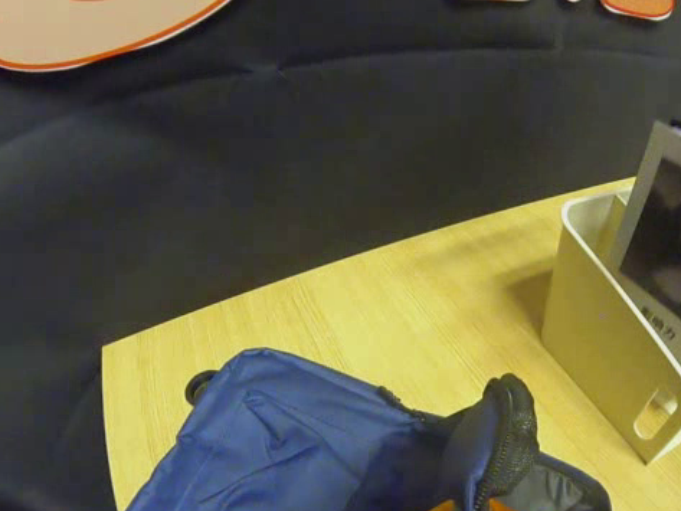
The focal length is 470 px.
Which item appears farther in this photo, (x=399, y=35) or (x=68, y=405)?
(x=68, y=405)

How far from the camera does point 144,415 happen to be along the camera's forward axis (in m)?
0.500

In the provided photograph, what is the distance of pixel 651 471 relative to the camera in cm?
33.2

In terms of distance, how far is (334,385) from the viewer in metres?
0.375

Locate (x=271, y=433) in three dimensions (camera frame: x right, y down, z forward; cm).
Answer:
(-6.2, 15.9, 34.4)

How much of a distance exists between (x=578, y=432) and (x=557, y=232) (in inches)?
14.43

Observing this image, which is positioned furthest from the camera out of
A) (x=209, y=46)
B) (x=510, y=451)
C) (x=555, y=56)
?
(x=555, y=56)

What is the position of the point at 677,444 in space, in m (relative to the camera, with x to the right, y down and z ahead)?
(0.342, 0.219, 0.344)

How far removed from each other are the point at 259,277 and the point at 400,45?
36.9cm

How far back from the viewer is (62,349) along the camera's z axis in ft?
1.739

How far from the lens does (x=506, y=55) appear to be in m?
0.464

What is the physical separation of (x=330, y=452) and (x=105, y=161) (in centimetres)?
37.0

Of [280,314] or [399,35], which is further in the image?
[280,314]

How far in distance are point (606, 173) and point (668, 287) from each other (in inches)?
19.12

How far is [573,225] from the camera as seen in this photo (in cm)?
41.3

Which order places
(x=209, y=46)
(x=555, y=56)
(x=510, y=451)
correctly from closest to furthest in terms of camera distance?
(x=510, y=451), (x=209, y=46), (x=555, y=56)

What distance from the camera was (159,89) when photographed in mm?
382

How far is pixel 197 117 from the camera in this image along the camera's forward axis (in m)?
0.419

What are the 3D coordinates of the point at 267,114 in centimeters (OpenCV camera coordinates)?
(-8.0, -16.0, 44.3)

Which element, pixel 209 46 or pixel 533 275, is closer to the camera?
pixel 209 46

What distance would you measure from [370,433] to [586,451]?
0.229 m

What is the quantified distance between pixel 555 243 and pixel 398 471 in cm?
46.0

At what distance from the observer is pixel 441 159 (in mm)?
571
